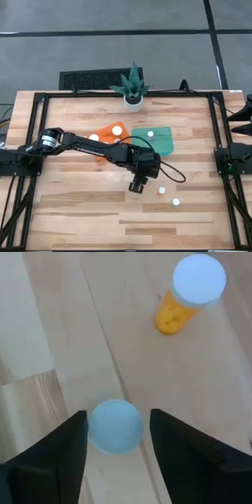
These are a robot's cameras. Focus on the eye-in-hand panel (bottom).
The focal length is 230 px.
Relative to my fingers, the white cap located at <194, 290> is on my right.
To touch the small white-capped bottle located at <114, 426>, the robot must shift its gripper 2 millimetres to the left, 2 millimetres down and 3 millimetres back.
